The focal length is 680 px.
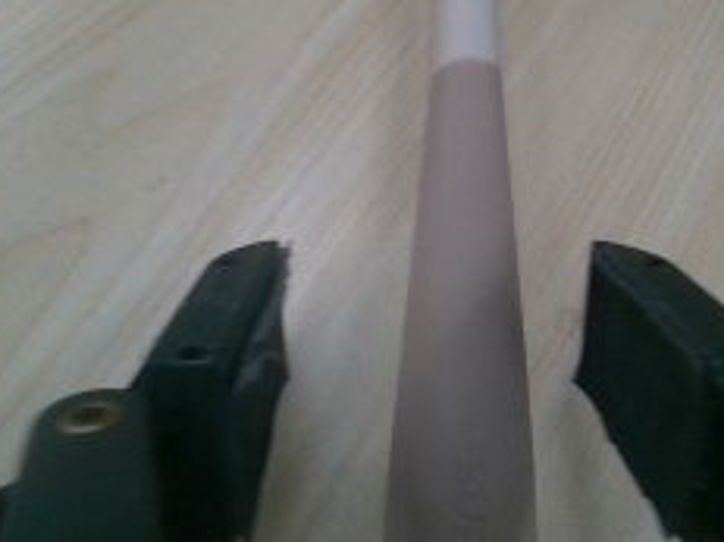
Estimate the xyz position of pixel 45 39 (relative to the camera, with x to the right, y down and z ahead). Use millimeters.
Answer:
(-69, -51, 148)

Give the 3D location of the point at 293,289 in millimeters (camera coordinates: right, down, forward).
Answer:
(-13, 3, 129)

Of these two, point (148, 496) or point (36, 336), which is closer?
point (148, 496)

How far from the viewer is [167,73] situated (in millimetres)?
147

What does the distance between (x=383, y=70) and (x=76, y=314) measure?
83 millimetres

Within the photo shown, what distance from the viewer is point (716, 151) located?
0.153 m

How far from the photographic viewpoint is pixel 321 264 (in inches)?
5.19

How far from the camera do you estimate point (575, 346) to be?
0.130m

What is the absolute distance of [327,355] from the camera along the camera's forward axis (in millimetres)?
125

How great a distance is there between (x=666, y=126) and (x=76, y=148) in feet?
0.423

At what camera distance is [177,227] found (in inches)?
5.20

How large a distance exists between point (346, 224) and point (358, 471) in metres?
0.048

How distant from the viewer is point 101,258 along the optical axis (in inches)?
5.03

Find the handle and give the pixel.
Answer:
(465,346)

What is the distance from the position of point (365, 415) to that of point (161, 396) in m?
0.055

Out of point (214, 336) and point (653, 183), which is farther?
point (653, 183)

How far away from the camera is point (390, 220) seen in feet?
0.450
